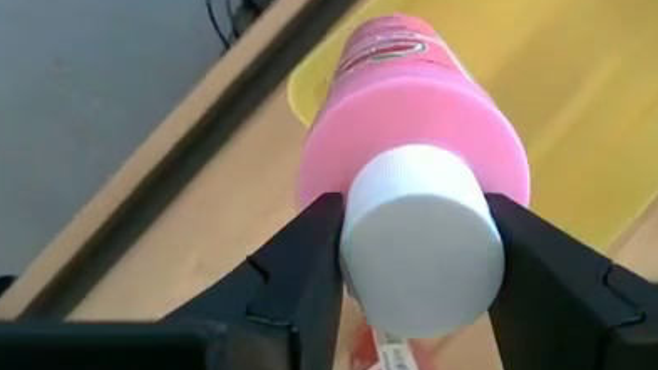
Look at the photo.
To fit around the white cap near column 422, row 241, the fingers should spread 25 mm.
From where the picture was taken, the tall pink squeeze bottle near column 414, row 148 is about 99 mm away.
